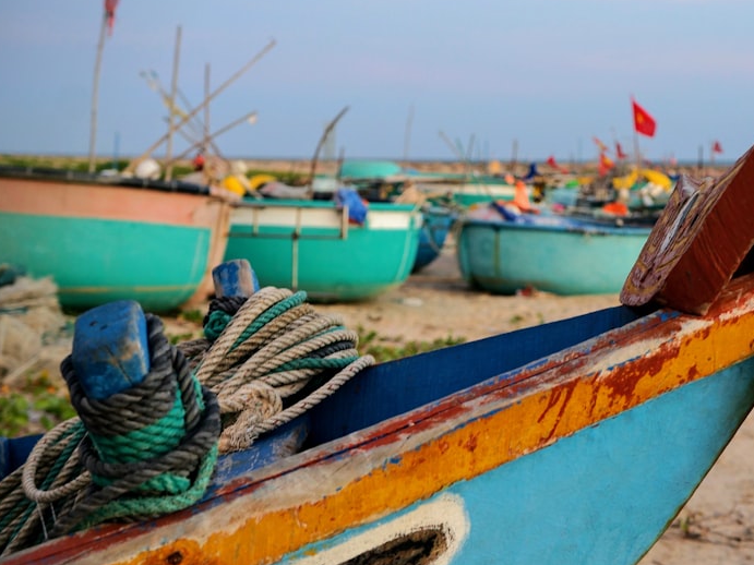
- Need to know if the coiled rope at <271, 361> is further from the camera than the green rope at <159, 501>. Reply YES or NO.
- YES
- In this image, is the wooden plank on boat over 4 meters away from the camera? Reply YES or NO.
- NO
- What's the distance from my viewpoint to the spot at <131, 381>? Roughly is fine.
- 1.6 meters
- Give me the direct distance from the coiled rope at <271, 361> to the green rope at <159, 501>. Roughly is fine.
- 0.6 meters
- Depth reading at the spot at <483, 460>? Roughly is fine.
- 1.8 meters
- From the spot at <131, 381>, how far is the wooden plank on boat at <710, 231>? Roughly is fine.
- 0.8 meters
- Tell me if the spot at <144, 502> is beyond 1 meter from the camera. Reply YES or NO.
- YES
